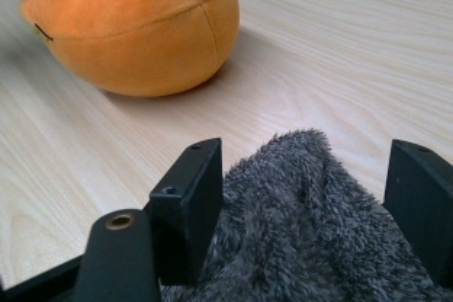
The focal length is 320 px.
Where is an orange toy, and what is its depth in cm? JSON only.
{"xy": [137, 21], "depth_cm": 18.1}
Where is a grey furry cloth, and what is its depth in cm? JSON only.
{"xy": [311, 253], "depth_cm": 10.6}
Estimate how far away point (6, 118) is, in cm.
25.2
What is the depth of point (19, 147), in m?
0.228
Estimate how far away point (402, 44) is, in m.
0.253
